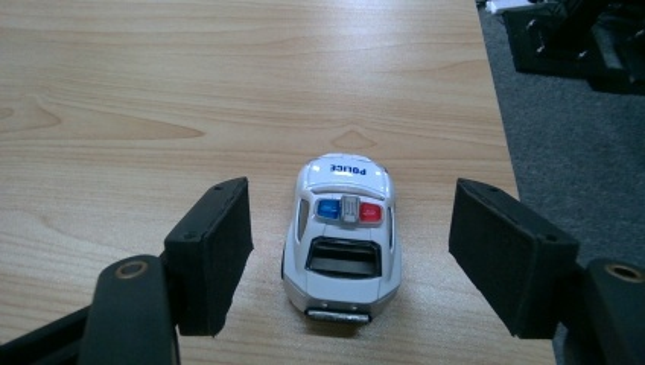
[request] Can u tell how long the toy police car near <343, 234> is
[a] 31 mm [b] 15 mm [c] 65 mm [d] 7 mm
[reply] [c]
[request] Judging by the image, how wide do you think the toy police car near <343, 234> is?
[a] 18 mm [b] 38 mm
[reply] [b]
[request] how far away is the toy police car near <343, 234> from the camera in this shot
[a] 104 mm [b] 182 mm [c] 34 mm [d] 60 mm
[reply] [a]
